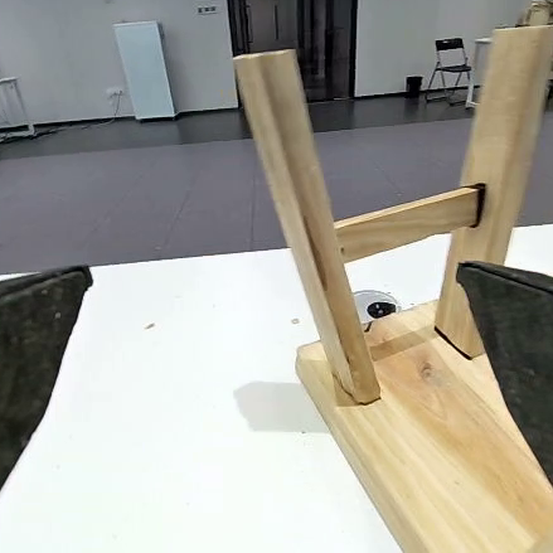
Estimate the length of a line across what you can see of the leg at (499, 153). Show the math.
True span: about 20.3 cm
Edges: (456, 346), (528, 28)
Apparent span = sqrt((528 - 456)^2 + (346 - 28)^2) = 326 px
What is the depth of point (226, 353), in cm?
32.2
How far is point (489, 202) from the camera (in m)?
0.235
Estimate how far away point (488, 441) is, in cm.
22.4
